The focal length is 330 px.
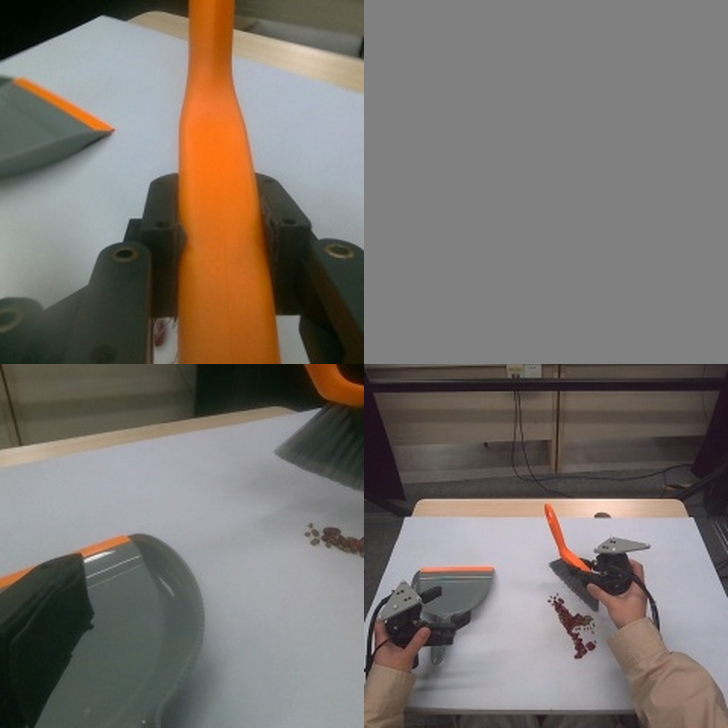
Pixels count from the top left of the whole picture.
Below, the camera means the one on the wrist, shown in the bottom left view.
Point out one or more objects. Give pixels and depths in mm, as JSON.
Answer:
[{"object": "dustpan", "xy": [130, 621], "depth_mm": 206}]

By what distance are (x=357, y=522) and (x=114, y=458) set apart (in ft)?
0.898

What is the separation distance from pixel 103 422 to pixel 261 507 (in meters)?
1.407

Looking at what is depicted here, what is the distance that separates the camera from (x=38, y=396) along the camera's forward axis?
4.396 ft

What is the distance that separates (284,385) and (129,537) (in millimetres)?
1201

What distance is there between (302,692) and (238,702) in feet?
0.119

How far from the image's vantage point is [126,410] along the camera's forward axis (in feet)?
5.163

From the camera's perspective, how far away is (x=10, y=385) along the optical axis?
125.7 cm

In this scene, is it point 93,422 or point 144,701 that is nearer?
point 144,701

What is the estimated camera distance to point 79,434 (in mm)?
1517

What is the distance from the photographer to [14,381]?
49.59 inches

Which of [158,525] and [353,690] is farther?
[158,525]

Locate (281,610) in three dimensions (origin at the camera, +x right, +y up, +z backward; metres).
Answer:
(0.068, -0.044, -0.219)

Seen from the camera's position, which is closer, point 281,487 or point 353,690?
point 353,690

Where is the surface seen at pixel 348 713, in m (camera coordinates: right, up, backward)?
(0.087, -0.087, -0.165)

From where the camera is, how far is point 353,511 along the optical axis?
327 mm

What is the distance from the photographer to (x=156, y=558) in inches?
9.19

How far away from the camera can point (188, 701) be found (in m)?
0.168
